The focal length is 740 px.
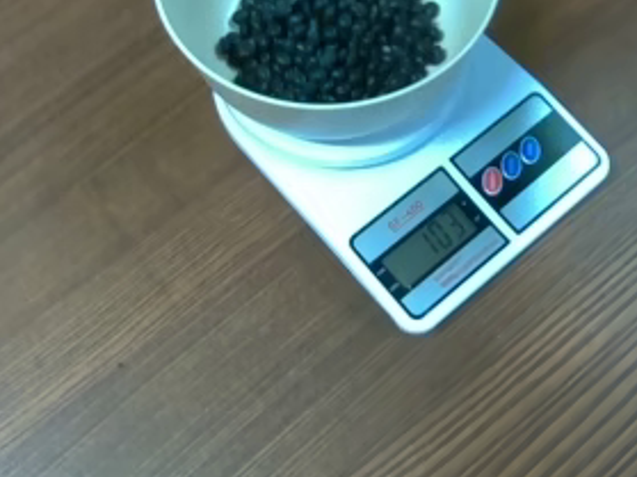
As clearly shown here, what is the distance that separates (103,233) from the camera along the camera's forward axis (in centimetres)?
42.0

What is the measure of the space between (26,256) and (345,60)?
206mm

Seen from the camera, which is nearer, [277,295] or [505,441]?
[505,441]

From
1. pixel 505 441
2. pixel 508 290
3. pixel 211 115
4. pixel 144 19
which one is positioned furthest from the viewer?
pixel 144 19

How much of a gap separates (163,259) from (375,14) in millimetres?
175

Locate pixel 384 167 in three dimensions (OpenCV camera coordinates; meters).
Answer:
(0.036, -0.038, 0.397)

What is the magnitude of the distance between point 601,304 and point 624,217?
0.053 m

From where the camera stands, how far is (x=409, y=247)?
385 mm

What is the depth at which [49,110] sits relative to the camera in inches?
17.74

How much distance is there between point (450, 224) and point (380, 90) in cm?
8.0

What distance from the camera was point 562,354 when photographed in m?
0.381

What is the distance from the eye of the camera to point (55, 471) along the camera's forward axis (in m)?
0.376

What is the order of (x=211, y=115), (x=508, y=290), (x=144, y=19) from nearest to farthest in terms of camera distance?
(x=508, y=290), (x=211, y=115), (x=144, y=19)

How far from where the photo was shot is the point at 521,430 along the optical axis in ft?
1.211

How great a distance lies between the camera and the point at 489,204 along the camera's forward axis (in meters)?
0.392

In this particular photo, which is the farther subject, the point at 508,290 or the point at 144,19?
the point at 144,19

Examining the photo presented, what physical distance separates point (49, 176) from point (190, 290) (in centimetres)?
11.1

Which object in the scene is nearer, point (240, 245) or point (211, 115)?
point (240, 245)

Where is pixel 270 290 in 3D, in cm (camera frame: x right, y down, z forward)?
(-2.5, 2.8, 40.2)

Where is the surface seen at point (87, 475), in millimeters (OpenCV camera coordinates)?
(-114, 118, 374)

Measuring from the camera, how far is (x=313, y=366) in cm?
38.7

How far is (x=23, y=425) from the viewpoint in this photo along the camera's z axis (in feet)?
1.263

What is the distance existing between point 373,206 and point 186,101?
0.138 metres
